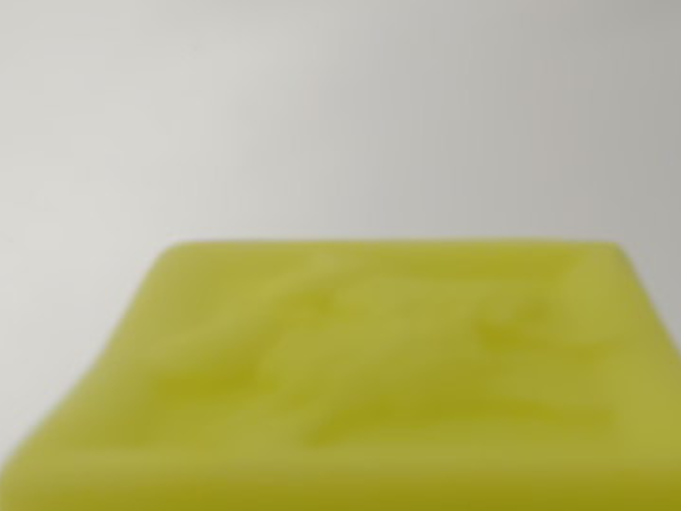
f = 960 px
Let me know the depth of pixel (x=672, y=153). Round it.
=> 28 centimeters
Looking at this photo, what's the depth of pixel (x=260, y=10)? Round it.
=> 28 centimeters
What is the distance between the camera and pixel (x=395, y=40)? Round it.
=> 28 centimeters
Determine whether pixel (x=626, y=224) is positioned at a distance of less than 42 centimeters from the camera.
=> Yes
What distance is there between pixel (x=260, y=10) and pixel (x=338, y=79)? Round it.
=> 3 centimeters
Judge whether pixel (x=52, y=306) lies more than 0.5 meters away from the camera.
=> No
